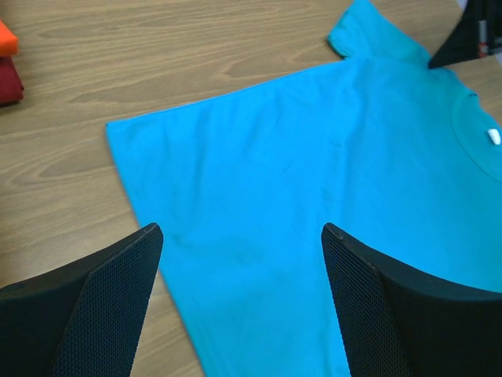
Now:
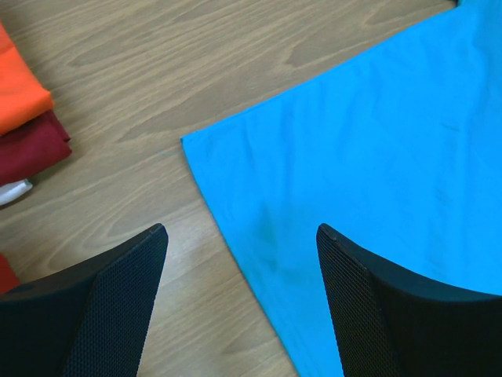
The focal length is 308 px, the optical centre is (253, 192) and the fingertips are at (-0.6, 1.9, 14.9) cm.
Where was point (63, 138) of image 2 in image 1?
[18, 84]
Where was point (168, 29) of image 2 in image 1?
[132, 29]
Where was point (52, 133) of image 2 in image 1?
[10, 75]
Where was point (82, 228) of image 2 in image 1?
[15, 166]
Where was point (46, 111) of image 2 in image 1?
[9, 56]
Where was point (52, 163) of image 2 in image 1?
[1, 102]
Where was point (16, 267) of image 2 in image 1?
out of view
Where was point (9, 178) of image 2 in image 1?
out of view
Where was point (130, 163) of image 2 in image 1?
[76, 121]
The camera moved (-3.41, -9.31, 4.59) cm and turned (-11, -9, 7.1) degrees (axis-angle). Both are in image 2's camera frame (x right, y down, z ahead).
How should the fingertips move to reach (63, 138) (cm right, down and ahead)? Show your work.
In image 1: (18, 84)
Lens distortion: small
Without the rotation = (18, 84) rotated by (11, 9, -7.1) degrees = (59, 55)
Shift in y = 55 - 138 = -83 px
Pixels from centre = 55 - 192 = -137 px
Depth = (focal length * move down - pixels from centre * move ahead) / shift = (308 * (-9.31) - (-137) * 4.59) / (-83) = (-2867.48 - (-628.83)) / (-83) = -2238.65 / (-83) = 27.0 cm
Right of the camera ≈ -16.9 cm
Down from the camera ≈ -4.8 cm
Offset = (right, down, depth) - fingertips = (-16.9, -4.8, 27.0) - (-0.6, 1.9, 14.9) = (-16.3, -6.7, 12.1) cm
Between the fingers? no
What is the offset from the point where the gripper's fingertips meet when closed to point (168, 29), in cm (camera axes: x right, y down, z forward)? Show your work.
In image 1: (132, 29)
Lens distortion: small
Without the rotation = (132, 29) rotated by (11, 9, -7.1) degrees = (150, -28)
Shift in y = -28 - 29 = -57 px
Pixels from centre = -28 - 192 = -220 px
Depth = (focal length * move down - pixels from centre * move ahead) / shift = (308 * (-9.31) - (-220) * 4.59) / (-57) = (-2867.48 - (-1009.8)) / (-57) = -1857.68 / (-57) = 32.6 cm
Right of the camera ≈ -9.1 cm
Down from the camera ≈ -17.4 cm
Offset = (right, down, depth) - fingertips = (-9.1, -17.4, 32.6) - (-0.6, 1.9, 14.9) = (-8.5, -19.3, 17.7) cm
Between the fingers? no
